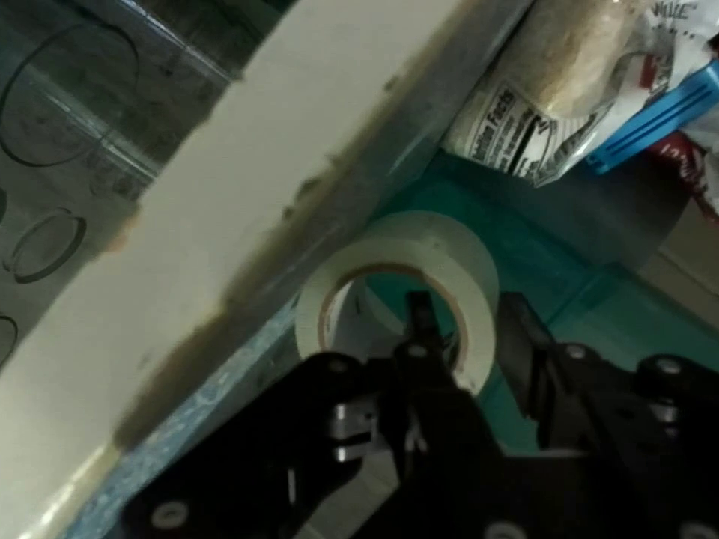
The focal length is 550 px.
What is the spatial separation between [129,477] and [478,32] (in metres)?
0.119

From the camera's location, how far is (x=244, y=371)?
0.177 m

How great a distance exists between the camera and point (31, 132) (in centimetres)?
30.2

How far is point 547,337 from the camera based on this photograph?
13.6 centimetres

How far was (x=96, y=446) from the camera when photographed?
0.086 m

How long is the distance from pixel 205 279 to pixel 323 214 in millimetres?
27

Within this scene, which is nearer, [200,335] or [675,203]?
[200,335]

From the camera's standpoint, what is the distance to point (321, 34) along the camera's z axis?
86 mm

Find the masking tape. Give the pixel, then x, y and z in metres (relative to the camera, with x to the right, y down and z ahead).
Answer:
(398, 255), at (0.011, -0.004, 0.154)

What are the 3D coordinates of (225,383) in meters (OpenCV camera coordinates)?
(-0.038, 0.033, 0.156)

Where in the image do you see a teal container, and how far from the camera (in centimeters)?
[630,336], 18.5 centimeters

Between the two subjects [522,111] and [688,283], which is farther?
[688,283]

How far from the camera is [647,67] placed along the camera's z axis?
0.641 feet

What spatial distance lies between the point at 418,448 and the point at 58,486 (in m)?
0.058

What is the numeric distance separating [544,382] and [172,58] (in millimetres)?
314

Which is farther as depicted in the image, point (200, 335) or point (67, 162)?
point (67, 162)

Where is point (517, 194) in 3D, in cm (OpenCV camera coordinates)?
(6.5, -3.1, 22.5)

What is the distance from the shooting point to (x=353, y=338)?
187 mm

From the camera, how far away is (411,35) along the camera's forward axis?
0.285 feet
